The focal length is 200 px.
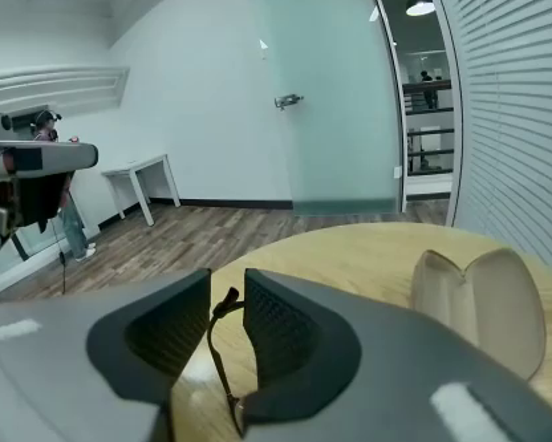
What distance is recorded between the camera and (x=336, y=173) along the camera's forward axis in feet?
5.29

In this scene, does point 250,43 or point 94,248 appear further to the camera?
point 94,248

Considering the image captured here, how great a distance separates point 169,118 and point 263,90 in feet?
3.80

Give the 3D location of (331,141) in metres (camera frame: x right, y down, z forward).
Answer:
(0.445, -0.592, 1.484)

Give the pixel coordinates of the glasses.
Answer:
(216, 353)

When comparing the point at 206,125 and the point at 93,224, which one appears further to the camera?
the point at 93,224

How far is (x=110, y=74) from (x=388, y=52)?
2.95 metres

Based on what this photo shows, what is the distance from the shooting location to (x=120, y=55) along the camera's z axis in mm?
1460

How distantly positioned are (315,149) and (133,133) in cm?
234.2

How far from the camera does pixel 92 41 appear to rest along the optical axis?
1.20 metres

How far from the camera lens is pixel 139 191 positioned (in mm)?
1831

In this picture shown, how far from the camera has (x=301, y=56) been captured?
1174mm

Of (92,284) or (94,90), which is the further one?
(94,90)

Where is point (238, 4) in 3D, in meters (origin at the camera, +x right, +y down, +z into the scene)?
(-0.202, -1.733, 1.022)

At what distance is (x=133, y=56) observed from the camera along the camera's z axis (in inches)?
56.97

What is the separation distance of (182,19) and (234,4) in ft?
1.96

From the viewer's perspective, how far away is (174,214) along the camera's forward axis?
7.235 ft

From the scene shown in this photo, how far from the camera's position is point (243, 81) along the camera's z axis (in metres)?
1.41
